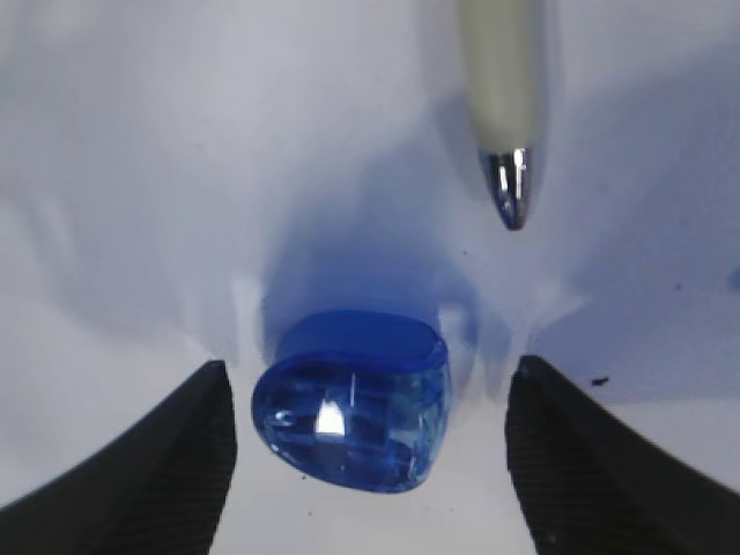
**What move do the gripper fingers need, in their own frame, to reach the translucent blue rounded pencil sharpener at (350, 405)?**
Left by 0.3 centimetres, down by 0.0 centimetres and back by 1.0 centimetres.

